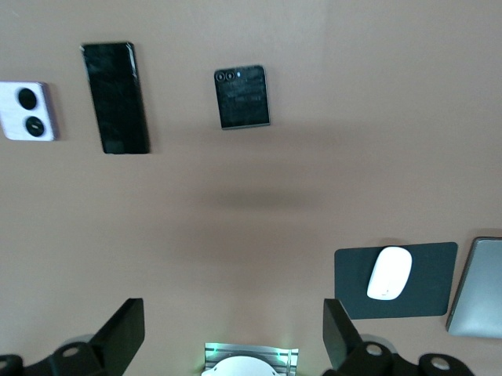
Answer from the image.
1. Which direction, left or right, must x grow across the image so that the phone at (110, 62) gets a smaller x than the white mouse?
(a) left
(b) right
(b)
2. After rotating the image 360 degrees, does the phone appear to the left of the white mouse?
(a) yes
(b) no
(a)
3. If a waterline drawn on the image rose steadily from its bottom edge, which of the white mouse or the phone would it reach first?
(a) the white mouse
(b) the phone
(a)
